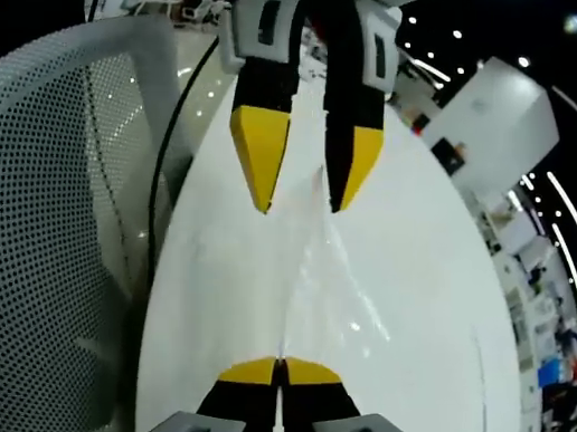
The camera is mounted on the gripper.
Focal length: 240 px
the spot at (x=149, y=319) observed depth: 5.0in
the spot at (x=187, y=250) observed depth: 6.8in
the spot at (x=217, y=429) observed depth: 1.6in
